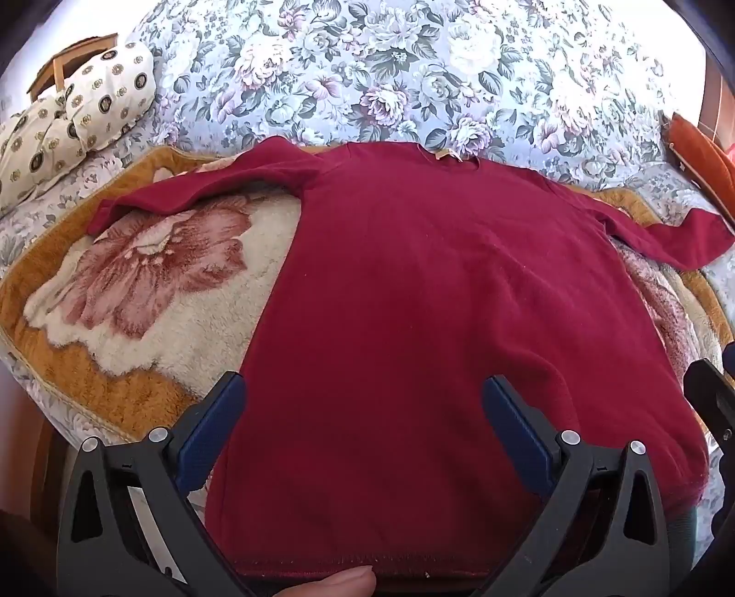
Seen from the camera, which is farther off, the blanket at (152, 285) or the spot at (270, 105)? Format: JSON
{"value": "spot at (270, 105)"}
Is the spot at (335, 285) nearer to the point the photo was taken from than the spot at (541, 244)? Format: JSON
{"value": true}
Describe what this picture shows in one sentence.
A dark red long-sleeved garment is spread out on a bed with floral bedding, with dark gripper fingers in the foreground.
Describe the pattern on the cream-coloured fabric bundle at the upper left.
It has scattered dark and golden-brown round medallion-like motifs.
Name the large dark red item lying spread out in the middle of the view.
It is a long-sleeved shirt or sweatshirt.
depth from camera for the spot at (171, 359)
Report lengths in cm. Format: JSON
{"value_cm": 15.7}
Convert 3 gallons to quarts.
12 quarts
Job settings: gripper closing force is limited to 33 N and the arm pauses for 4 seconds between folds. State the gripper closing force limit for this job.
33 N
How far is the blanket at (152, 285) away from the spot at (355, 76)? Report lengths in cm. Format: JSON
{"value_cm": 44.2}
